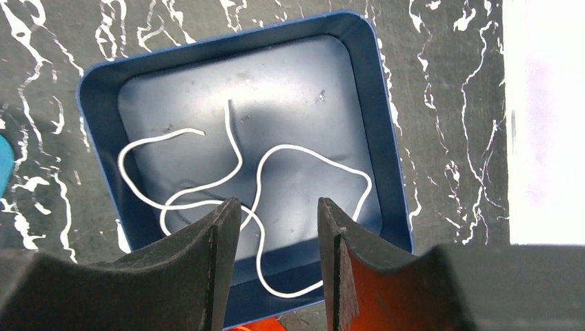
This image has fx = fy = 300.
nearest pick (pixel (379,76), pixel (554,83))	pixel (379,76)
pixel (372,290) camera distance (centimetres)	5.2
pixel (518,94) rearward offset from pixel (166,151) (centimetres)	3.9
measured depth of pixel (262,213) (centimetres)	24.9
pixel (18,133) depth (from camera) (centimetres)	21.8
